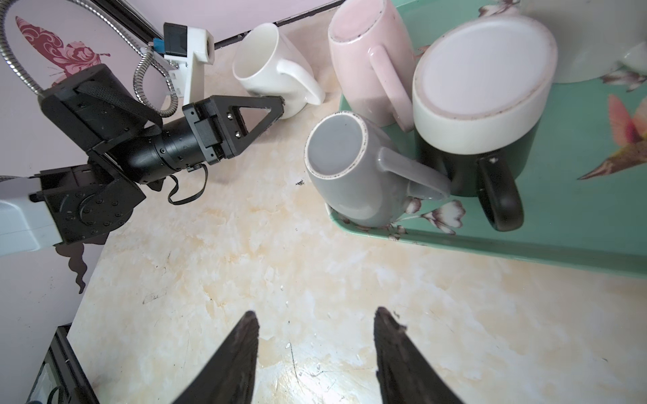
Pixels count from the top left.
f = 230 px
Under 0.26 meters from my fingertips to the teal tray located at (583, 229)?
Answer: Yes
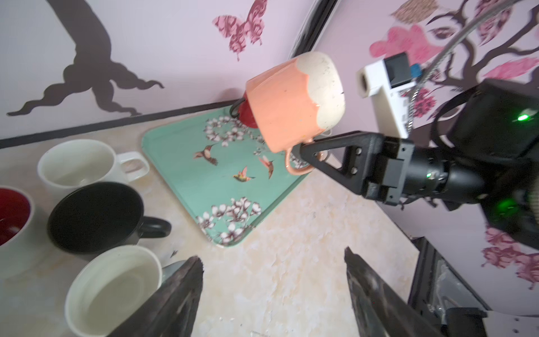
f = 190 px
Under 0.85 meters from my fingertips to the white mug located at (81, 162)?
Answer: Yes
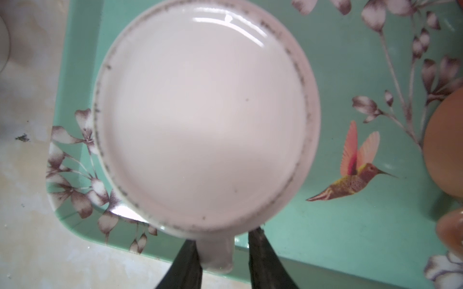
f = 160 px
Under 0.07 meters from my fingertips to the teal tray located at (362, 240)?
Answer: No
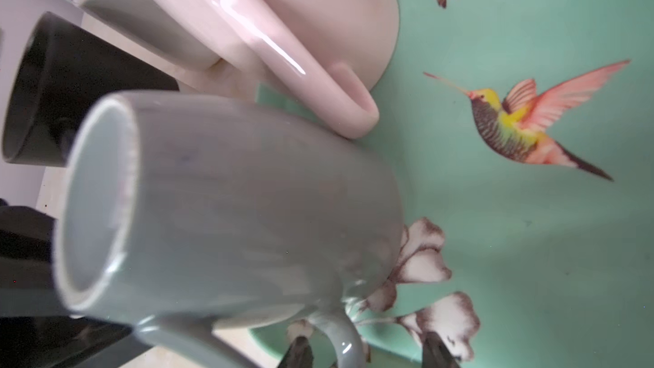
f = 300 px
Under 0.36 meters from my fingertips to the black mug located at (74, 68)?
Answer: Yes
